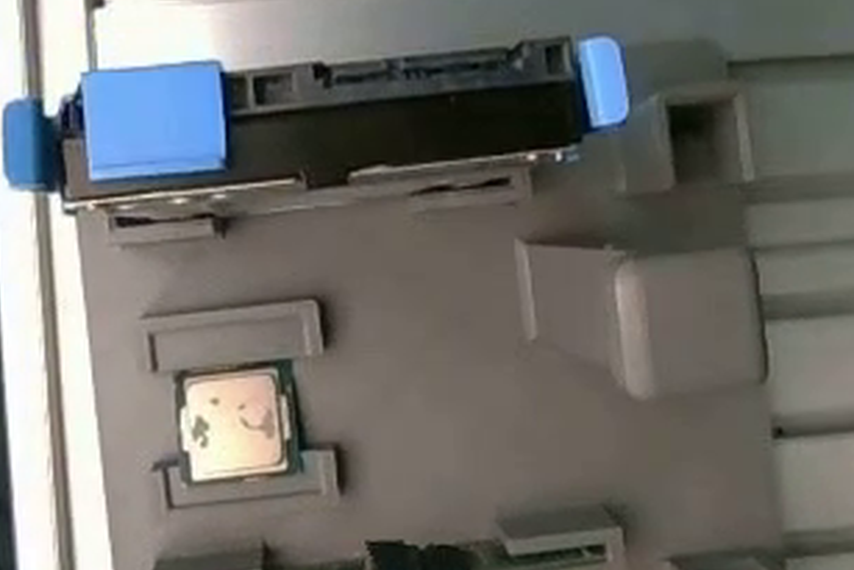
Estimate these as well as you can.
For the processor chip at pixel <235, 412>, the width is 3 centimeters.
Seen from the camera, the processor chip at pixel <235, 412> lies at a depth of 35 centimeters.
